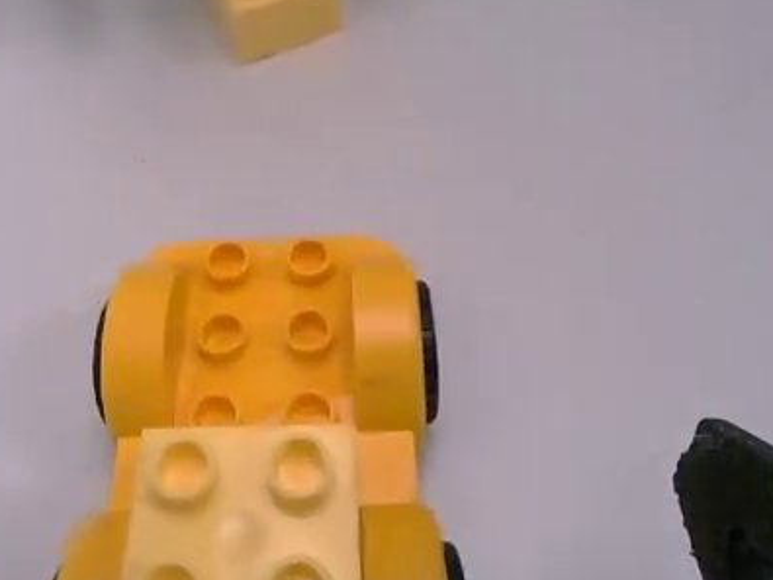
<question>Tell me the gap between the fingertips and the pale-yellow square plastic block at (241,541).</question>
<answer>Something like 1.6 cm.</answer>
